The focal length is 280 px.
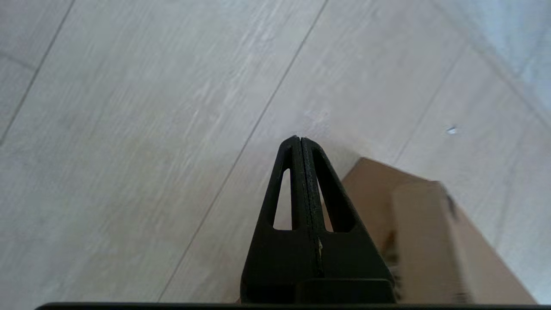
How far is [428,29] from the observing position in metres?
0.344

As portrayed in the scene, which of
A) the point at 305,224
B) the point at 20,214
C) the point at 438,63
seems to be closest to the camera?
the point at 305,224

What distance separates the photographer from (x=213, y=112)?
29.8 centimetres

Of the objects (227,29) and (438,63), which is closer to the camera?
(227,29)

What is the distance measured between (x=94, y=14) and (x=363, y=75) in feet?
0.930

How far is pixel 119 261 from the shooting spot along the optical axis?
12.12 inches

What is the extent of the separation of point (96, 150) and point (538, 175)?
2.150 ft

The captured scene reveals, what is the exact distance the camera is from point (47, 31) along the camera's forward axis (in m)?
0.245

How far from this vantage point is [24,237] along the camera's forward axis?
0.276m

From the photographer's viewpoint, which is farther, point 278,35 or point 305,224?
point 278,35

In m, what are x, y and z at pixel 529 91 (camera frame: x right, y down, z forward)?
(0.379, -0.098, 0.412)

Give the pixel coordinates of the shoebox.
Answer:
(430, 241)

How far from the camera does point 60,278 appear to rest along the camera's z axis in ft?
0.968

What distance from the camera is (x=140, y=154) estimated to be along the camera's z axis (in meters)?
0.288

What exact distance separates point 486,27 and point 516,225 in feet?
1.150

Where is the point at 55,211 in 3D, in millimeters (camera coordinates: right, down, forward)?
(-220, 54, 278)

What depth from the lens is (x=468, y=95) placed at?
15.01 inches

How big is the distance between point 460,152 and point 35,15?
1.695 ft
